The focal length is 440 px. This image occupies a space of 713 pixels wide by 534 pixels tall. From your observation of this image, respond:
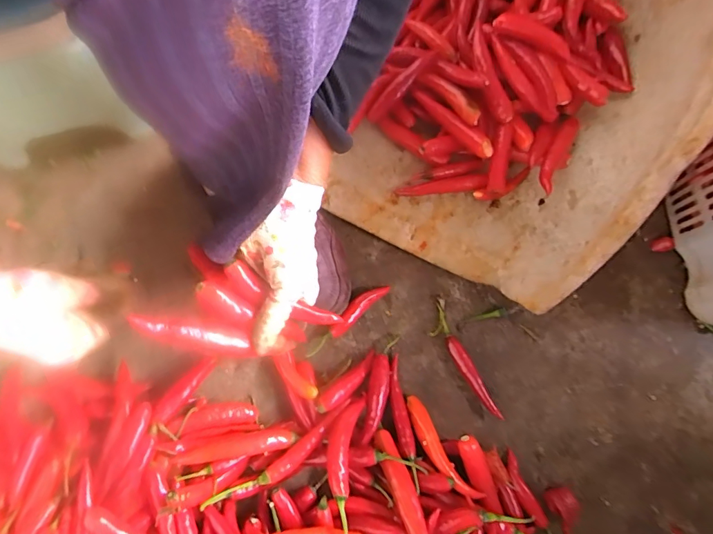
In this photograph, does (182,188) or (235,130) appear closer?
(235,130)

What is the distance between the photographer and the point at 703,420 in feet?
1.597

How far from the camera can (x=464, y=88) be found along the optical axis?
1.619 ft

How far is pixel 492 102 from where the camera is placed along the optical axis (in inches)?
19.46

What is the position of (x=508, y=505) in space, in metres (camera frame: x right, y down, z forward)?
(0.143, 0.226, 0.438)

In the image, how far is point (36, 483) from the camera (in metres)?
0.376

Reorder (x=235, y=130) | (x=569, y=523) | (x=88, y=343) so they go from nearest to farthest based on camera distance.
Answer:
(x=235, y=130), (x=88, y=343), (x=569, y=523)

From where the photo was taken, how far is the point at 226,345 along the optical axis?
12.93 inches

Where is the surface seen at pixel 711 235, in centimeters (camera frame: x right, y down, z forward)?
(34.6, -3.1, 47.3)

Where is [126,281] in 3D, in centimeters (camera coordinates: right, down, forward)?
(-18.9, 1.2, 34.8)

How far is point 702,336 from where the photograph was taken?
0.510 metres

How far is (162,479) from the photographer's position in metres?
0.384

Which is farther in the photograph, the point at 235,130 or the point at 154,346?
the point at 154,346

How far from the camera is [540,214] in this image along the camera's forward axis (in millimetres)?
508

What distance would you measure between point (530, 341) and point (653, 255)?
17.1cm

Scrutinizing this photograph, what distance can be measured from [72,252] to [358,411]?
1.151ft

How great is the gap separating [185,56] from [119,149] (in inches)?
15.71

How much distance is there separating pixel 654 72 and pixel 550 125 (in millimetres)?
109

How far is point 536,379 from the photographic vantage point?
0.491m

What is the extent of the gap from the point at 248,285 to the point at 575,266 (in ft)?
1.036

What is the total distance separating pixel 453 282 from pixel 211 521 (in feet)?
1.101

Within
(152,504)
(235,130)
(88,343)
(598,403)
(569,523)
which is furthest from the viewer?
(598,403)

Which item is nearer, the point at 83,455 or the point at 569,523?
the point at 83,455
